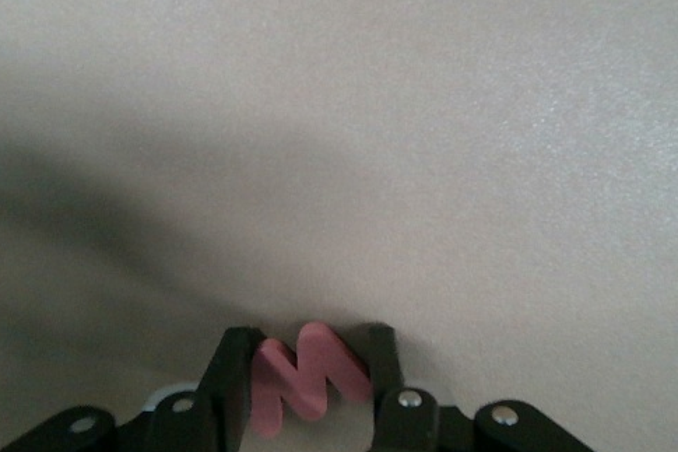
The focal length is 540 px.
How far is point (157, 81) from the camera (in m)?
0.159
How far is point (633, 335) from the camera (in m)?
0.154
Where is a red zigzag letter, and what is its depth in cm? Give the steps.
Pixel: (309, 372)
Edges: (290, 348), (317, 420)
Size in pixels = sqrt((317 - 290)**2 + (420 - 348)**2) = 77 px
Actual size ~ 2.1 cm
Distance = focal length * actual size / size in pixels = 540 * 2.1 / 77 = 14.7 cm
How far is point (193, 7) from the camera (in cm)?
15.8
